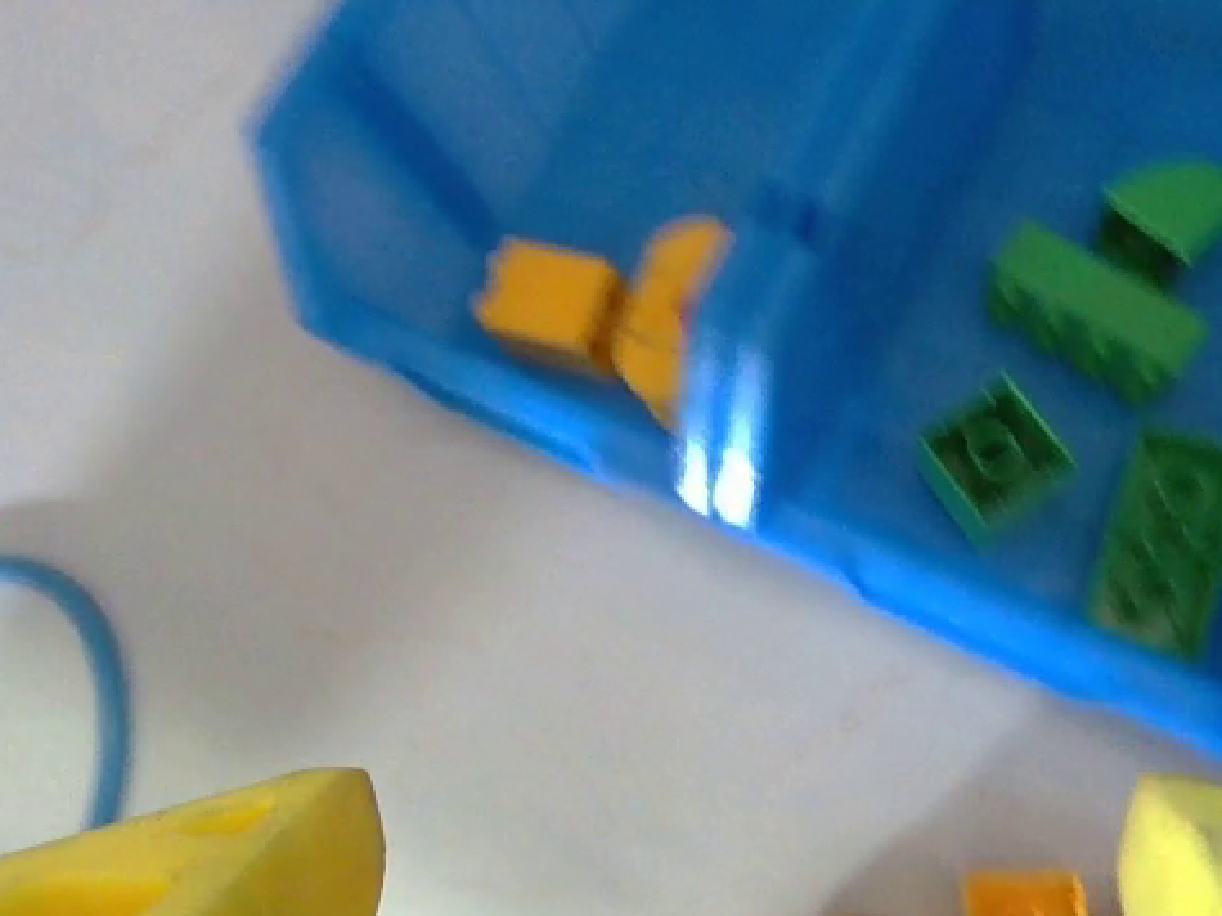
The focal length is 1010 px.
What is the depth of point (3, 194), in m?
0.434
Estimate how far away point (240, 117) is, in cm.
42.2
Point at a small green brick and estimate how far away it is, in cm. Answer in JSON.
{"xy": [1089, 312], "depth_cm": 29.9}
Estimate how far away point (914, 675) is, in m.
0.313
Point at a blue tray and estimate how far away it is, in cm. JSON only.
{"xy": [878, 55], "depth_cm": 24.7}
